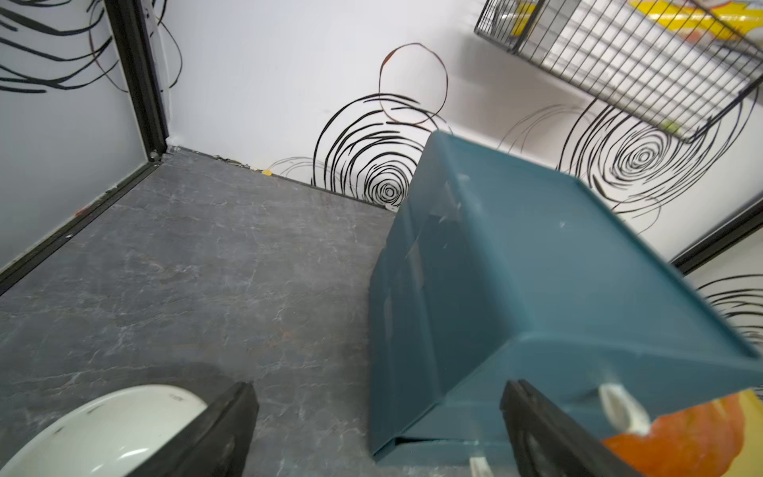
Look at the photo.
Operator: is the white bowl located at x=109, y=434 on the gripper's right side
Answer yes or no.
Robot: No
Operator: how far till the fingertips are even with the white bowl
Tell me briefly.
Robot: Still 4.5 cm.
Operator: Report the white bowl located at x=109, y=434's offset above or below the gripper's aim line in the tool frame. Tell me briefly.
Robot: Go 10.6 cm down.
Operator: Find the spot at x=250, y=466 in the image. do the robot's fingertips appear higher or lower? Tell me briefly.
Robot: The robot's fingertips are higher in the image.
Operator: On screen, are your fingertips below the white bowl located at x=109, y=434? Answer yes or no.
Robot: No.
